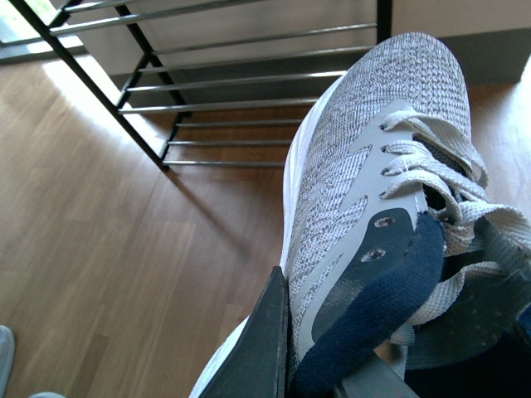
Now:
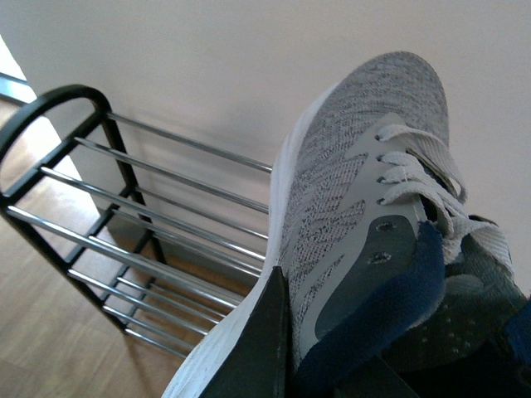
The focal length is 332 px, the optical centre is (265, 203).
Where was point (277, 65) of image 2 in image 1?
out of view
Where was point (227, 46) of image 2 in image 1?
out of view
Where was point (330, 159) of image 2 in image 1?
moved
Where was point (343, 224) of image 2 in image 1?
moved
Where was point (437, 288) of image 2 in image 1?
on the gripper
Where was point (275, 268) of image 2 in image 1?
on the gripper
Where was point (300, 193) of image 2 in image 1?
moved
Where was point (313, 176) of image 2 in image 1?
moved
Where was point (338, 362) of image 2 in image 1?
on the gripper
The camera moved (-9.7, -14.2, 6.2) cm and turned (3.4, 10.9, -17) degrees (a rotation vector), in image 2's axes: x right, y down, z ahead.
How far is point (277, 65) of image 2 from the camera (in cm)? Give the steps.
In image 1: out of view, so can't triangulate
Depth ~ 35.5 cm
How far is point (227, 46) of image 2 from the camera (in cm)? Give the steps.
In image 1: out of view, so can't triangulate
Depth ~ 35.7 cm
